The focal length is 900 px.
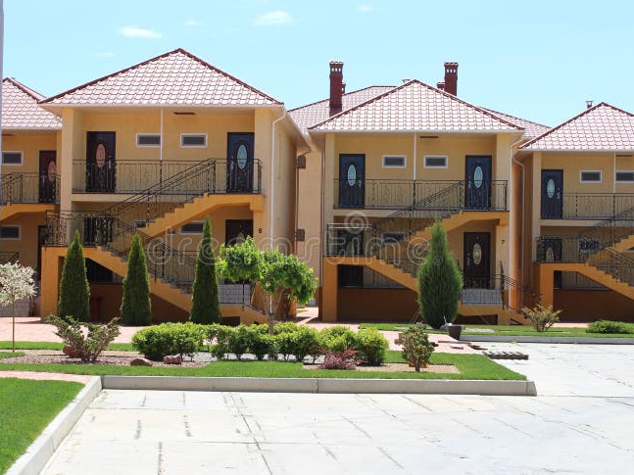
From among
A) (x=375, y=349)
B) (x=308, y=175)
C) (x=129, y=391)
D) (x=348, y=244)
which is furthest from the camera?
(x=308, y=175)

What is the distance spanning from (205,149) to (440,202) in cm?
856

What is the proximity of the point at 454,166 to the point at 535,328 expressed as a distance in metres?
8.30

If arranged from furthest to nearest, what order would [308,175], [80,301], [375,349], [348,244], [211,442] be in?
[308,175], [348,244], [80,301], [375,349], [211,442]

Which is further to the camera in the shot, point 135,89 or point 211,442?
point 135,89

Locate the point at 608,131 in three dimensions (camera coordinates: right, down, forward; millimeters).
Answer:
(10919, -3972, 34183)

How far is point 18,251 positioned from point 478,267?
16.6 metres

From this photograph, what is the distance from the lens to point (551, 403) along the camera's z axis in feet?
46.0

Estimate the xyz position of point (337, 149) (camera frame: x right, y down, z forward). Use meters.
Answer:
(0.74, -3.16, 32.37)

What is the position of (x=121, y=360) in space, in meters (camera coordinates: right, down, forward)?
(-3.57, 2.25, 16.39)

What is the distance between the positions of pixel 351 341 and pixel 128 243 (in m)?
12.6

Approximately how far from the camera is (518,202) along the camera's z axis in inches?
1435

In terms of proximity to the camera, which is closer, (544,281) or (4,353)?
(4,353)

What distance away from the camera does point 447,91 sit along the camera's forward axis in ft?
126

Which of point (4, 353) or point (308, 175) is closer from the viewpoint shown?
point (4, 353)

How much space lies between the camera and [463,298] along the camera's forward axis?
98.3 ft

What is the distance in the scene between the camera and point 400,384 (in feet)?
48.2

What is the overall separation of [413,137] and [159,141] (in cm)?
904

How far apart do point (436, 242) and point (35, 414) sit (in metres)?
16.8

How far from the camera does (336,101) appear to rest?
39.4 m

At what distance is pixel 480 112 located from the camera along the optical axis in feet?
104

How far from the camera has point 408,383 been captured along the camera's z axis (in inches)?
577

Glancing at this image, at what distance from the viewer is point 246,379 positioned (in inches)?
568
